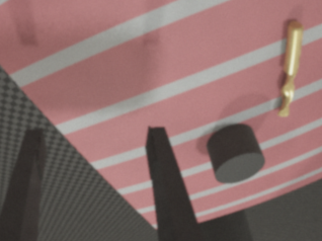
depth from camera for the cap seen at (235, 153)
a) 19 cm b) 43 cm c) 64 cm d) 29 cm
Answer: a
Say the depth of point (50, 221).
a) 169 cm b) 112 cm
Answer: a
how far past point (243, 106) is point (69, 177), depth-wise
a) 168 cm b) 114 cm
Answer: b
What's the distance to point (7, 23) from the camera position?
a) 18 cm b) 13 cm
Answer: b
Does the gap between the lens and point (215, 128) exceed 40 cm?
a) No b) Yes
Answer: a
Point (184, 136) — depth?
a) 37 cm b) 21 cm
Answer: b
